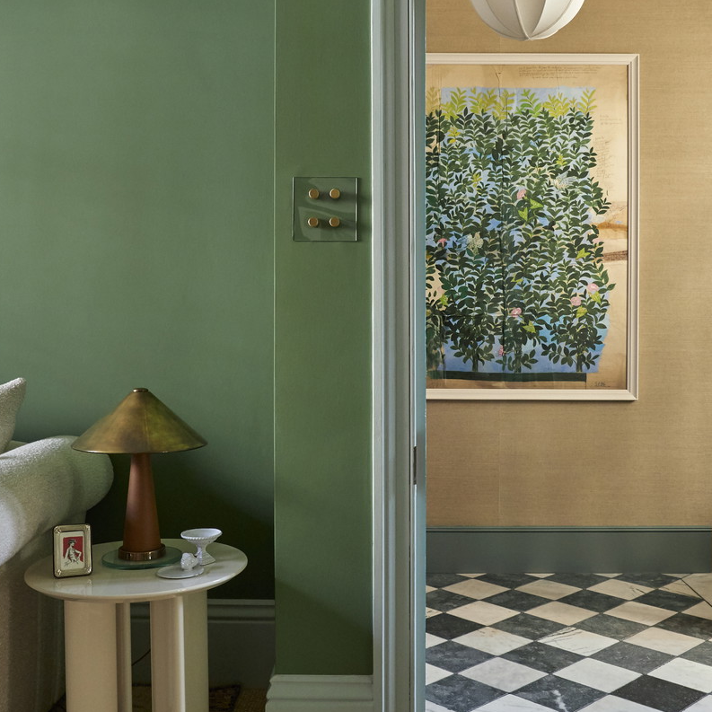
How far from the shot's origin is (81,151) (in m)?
2.70

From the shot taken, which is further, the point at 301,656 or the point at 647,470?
the point at 647,470

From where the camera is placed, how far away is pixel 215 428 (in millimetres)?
2726

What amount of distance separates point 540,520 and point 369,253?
2.21m

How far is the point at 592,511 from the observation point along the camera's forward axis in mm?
3879

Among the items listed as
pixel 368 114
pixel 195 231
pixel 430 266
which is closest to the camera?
pixel 368 114

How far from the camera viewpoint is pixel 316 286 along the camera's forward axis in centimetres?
209

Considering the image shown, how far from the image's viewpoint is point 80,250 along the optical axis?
2715 mm

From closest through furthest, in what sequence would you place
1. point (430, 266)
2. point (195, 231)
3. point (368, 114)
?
point (368, 114) < point (195, 231) < point (430, 266)

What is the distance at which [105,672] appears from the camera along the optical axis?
2042 millimetres

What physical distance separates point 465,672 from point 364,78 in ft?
6.26

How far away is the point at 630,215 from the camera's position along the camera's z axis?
379cm

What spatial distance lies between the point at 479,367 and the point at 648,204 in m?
1.02

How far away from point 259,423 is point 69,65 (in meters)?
1.26

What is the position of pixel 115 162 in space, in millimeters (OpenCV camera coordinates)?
(-747, -602, 2700)

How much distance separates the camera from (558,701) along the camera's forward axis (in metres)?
2.64

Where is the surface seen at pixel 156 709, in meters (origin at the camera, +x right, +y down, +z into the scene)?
(-0.46, 0.81, 2.03)

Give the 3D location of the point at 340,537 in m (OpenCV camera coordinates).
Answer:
(-0.04, 0.44, 2.12)

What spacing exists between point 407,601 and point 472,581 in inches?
71.3

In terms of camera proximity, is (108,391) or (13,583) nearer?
(13,583)

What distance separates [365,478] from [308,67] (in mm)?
988

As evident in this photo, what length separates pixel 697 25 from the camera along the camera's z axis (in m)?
3.74

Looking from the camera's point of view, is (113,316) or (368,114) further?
(113,316)
